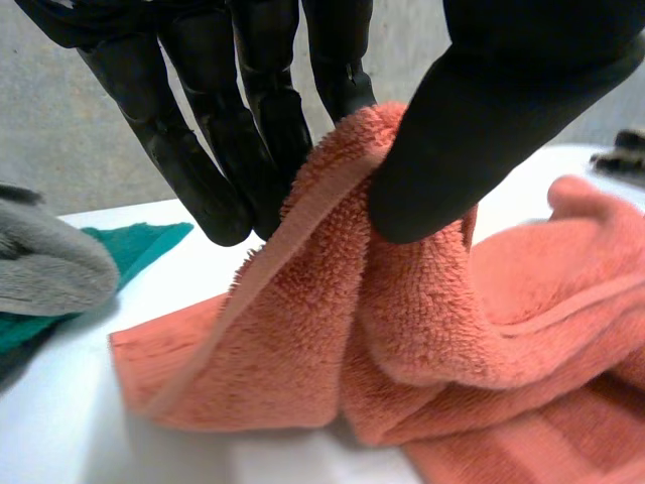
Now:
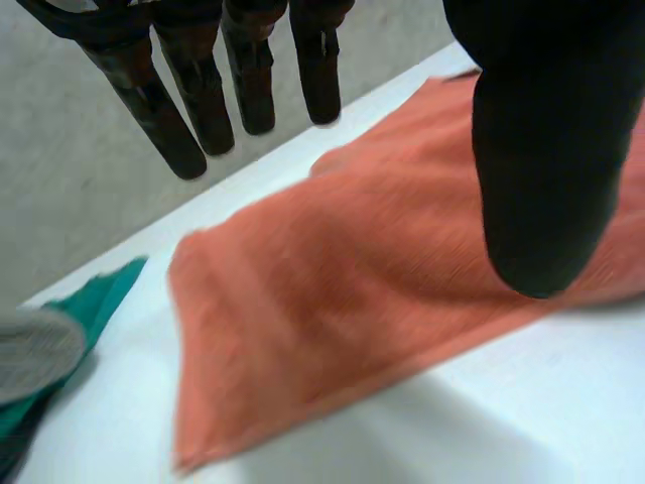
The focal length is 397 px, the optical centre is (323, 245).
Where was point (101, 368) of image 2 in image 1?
[121, 315]
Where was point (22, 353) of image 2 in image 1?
[63, 272]
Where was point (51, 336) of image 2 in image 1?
[94, 267]
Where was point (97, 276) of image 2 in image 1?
[144, 223]
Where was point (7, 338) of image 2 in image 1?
[56, 251]
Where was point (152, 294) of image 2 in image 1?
[190, 265]
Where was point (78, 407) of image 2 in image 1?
[87, 344]
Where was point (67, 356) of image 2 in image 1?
[99, 292]
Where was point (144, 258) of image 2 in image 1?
[193, 225]
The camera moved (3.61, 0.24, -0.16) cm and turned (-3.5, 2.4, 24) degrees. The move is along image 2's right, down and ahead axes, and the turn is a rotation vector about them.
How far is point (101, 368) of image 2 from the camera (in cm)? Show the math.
Same point in image 1: (121, 315)
Lens distortion: small
Without the rotation = (121, 315) rotated by (3.5, -2.4, -24) degrees = (145, 372)
Disparity in x = 145 - 101 = 44 px
Pixels from centre = 145 - 323 = -178 px
Depth = (focal length * move right - pixels from centre * move ahead) / disparity = (397 * 3.61 - (-178) * (-0.16)) / 44 = (1433.17 - 28.48) / 44 = 1404.69 / 44 = 31.9 cm
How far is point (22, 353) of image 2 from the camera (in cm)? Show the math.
Same point in image 1: (63, 272)
Lens distortion: small
Without the rotation = (63, 272) rotated by (3.5, -2.4, -24) degrees = (71, 357)
Disparity in x = 71 - 22 = 49 px
Pixels from centre = 71 - 323 = -252 px
Depth = (focal length * move right - pixels from centre * move ahead) / disparity = (397 * 3.61 - (-252) * (-0.16)) / 49 = (1433.17 - 40.32) / 49 = 1392.85 / 49 = 28.4 cm
